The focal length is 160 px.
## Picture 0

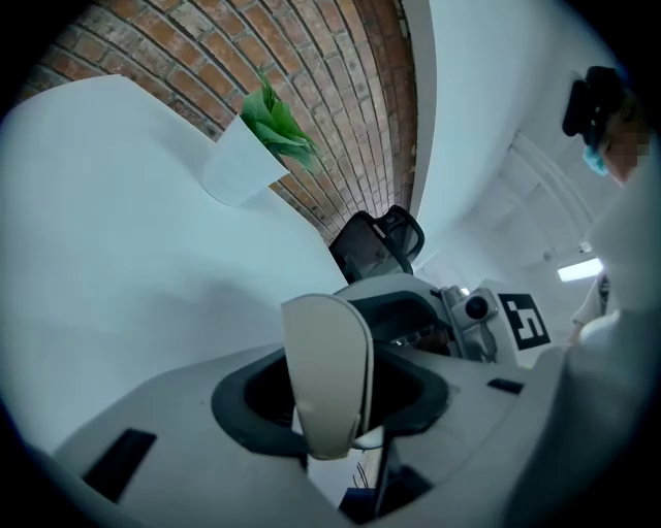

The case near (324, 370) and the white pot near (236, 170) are 0.220 m apart.
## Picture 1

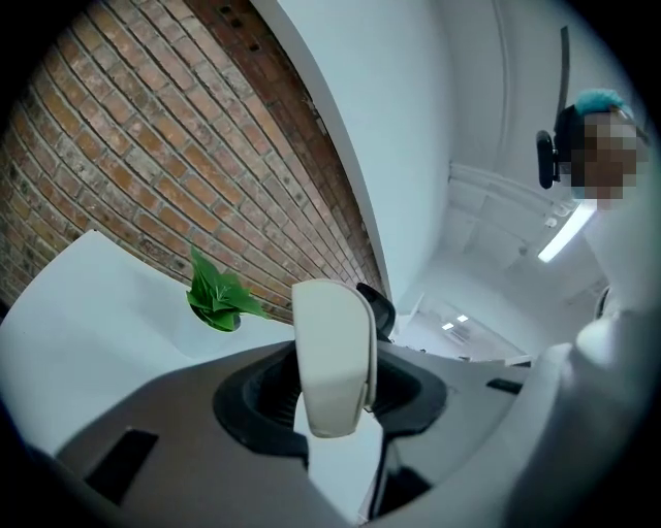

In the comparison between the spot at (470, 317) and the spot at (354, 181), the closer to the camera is the spot at (354, 181).
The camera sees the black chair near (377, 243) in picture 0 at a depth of 0.718 m.
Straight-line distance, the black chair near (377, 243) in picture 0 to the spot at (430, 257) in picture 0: 2.320 m.
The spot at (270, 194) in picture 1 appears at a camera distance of 0.519 m.
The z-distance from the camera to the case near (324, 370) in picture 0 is 0.071 m.
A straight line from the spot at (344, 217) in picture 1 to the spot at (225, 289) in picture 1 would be 0.708 m long.
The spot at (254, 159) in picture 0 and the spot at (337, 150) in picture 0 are 0.548 m apart.
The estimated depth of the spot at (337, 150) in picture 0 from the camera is 0.563 m.
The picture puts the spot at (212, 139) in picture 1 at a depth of 0.310 m.
